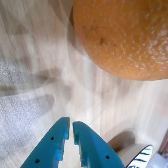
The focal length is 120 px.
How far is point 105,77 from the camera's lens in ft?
0.58

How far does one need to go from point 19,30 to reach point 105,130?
19.9cm

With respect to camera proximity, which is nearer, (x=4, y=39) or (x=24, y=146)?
(x=4, y=39)

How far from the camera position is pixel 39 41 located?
10.5 centimetres

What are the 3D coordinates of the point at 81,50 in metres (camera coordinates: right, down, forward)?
(-0.004, -0.037, 0.136)

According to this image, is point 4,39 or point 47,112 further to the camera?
point 47,112

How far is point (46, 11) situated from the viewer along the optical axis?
102mm

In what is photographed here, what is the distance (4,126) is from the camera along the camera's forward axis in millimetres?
104

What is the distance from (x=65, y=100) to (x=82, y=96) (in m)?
0.03

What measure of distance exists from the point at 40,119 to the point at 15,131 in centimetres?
2.7

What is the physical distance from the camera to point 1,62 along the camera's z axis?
0.294 ft

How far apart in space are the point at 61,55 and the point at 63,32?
0.02 m

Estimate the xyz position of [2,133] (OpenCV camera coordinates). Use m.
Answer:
(-0.078, 0.048, 0.105)

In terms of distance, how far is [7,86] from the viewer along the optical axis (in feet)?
0.32

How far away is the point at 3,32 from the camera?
0.09m

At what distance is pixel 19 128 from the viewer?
0.375ft

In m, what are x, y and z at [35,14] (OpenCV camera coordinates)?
(-0.039, -0.056, 0.097)

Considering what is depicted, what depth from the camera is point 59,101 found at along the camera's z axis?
137 millimetres

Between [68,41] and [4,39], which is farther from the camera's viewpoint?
[68,41]

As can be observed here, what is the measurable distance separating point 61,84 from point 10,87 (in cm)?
5.2
